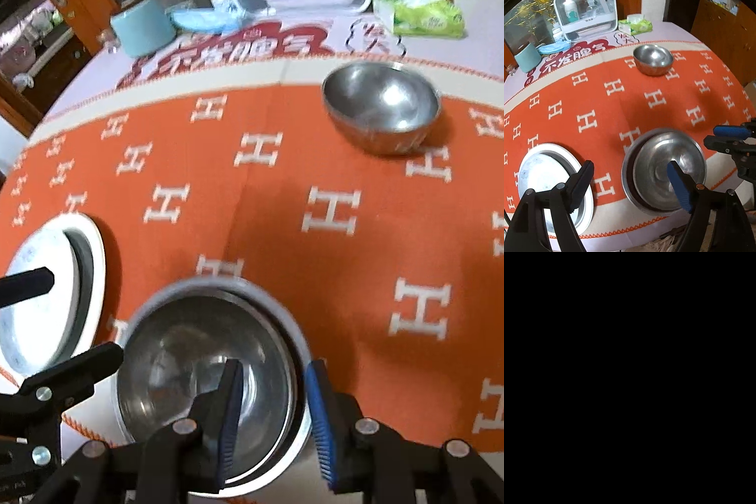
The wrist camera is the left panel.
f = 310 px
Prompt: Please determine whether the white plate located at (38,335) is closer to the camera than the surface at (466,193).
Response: no

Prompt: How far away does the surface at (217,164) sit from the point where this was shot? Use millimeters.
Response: approx. 320 millimetres

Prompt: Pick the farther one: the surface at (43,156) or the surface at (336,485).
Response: the surface at (43,156)

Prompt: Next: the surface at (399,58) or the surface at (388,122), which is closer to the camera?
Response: the surface at (388,122)

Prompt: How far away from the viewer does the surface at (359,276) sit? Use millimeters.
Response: approx. 230 millimetres

